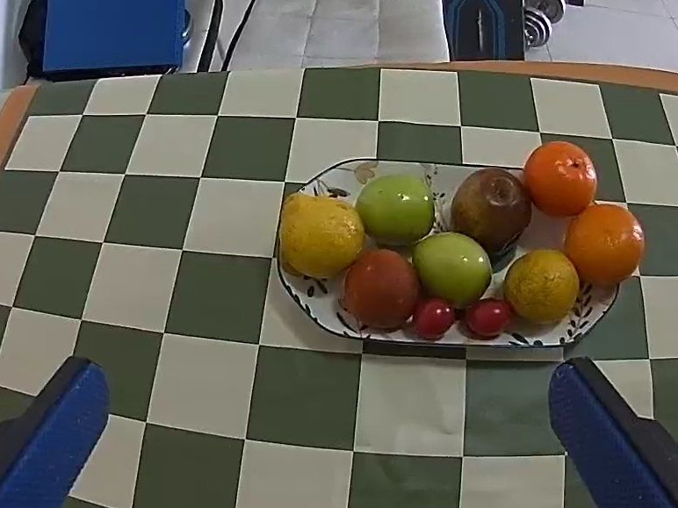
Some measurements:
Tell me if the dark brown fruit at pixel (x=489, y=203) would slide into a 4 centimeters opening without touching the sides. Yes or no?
no
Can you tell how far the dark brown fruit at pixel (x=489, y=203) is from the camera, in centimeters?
38.8 centimeters
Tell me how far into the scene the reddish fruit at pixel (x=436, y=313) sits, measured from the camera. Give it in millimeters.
365 millimeters
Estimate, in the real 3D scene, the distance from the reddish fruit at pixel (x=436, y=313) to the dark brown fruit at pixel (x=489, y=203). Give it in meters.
0.092 meters
